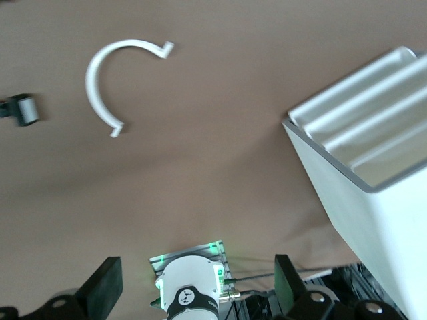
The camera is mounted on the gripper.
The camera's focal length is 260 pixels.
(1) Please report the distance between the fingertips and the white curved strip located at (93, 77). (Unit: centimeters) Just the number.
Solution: 39.6
